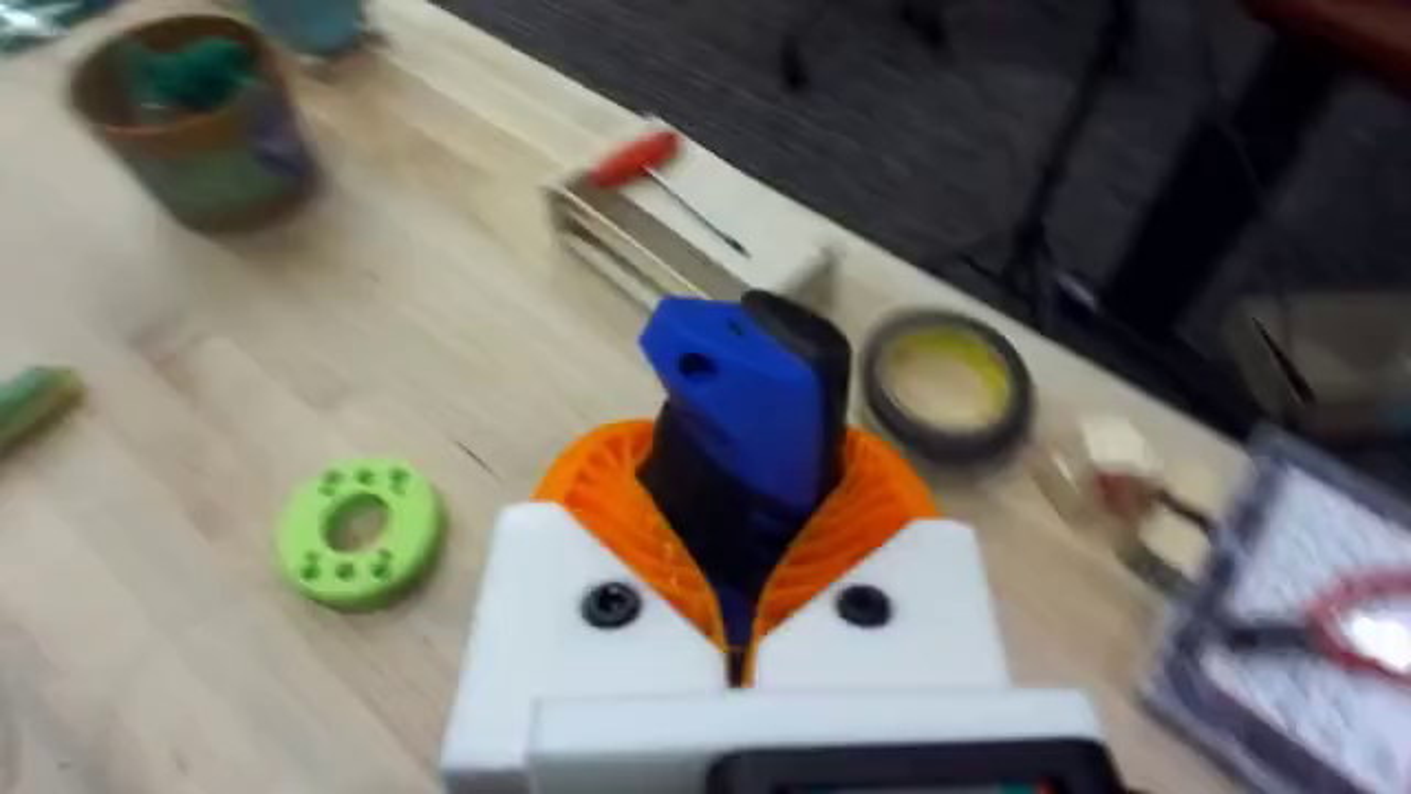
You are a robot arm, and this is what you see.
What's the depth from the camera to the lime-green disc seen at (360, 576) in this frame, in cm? 43.8 cm
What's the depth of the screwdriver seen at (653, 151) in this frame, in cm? 57.0 cm
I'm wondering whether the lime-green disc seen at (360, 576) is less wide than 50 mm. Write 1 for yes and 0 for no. 0
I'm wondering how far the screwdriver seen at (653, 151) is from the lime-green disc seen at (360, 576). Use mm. 335 mm
